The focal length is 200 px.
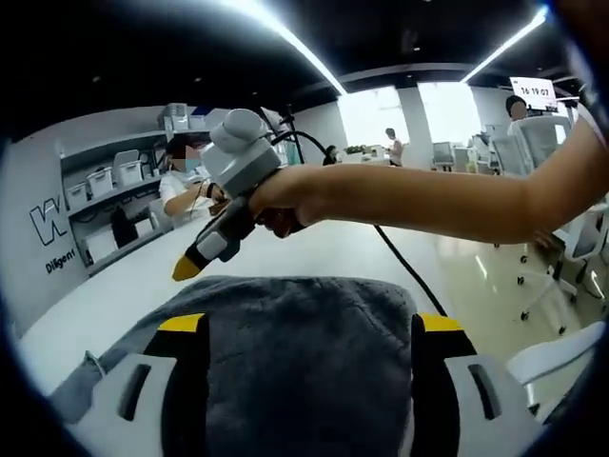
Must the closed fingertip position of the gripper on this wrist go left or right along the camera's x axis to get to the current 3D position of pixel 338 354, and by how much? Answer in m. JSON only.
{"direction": "right", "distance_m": 0.025}

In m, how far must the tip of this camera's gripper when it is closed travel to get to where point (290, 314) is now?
0.072

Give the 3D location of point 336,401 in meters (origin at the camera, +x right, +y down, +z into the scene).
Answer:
(0.017, 0.109, 0.092)

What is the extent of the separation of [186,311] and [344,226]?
0.325 meters

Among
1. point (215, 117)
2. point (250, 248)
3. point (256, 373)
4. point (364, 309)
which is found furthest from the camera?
point (215, 117)

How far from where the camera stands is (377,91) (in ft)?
14.003

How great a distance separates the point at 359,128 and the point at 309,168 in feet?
17.810

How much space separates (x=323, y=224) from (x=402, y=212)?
31.2 centimetres

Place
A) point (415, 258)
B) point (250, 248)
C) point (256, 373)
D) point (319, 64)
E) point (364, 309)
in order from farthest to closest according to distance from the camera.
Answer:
point (319, 64)
point (250, 248)
point (415, 258)
point (364, 309)
point (256, 373)

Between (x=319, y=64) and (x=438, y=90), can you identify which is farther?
(x=438, y=90)

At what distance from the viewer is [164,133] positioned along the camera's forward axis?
72.53 inches

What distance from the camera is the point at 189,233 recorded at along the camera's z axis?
76.1 cm

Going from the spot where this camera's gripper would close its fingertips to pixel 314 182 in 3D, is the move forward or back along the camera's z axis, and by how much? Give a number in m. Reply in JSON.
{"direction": "forward", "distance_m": 0.036}

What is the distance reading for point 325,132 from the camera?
5072mm

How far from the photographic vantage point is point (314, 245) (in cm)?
35.4

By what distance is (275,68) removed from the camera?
2.752 m

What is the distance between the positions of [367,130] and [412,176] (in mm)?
5406

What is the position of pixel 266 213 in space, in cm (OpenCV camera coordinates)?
(-4.4, -1.5, 21.0)

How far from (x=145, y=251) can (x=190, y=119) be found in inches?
99.46

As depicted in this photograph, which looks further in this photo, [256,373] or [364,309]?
[364,309]

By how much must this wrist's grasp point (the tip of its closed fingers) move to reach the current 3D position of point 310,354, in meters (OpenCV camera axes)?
(0.004, 0.048, 0.011)

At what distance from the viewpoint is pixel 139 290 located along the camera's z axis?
0.313m

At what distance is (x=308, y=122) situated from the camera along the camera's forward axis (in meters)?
5.126

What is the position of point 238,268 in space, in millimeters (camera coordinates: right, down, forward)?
(-121, 71, 331)

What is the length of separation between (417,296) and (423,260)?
0.071 meters

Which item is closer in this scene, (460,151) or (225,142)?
(225,142)

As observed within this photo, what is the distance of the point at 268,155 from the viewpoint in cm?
18.3
